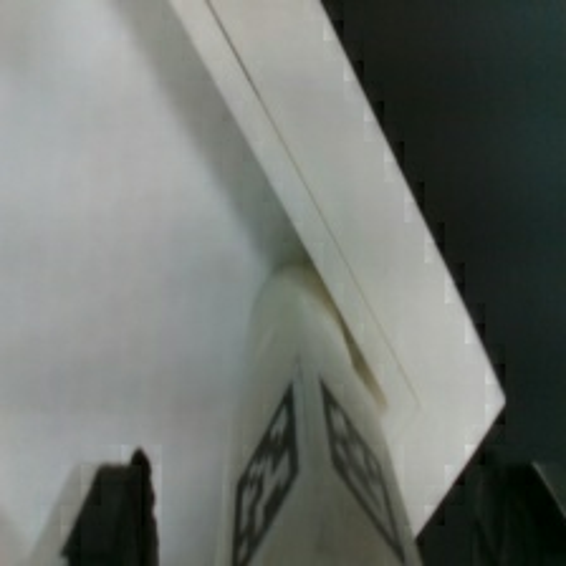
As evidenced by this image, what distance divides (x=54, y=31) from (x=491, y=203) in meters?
0.149

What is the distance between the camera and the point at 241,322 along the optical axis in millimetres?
143

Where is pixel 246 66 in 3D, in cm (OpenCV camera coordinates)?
(-1.1, -3.1, 10.5)

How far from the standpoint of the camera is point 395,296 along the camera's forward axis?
11.8 centimetres

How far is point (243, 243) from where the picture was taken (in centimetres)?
13.9

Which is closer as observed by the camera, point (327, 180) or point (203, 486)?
point (327, 180)

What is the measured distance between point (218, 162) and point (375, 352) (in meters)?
0.062

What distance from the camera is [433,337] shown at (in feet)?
0.395

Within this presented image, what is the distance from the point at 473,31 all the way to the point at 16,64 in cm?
14.7

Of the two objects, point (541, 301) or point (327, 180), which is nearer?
point (327, 180)

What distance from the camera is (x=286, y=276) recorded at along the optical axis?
13.4 cm

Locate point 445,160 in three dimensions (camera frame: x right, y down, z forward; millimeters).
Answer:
(55, -23, 139)

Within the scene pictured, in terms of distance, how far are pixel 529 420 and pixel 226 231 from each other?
0.126 metres

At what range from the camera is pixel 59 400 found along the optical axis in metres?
0.144

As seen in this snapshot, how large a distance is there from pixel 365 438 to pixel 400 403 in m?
0.041

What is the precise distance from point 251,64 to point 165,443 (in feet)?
0.288

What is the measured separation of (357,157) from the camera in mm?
110

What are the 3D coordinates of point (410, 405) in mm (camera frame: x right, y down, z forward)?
(38, 22, 123)

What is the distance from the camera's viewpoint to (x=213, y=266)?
0.457 ft

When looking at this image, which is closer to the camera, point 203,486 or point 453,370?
point 453,370

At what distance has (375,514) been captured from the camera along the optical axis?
77mm
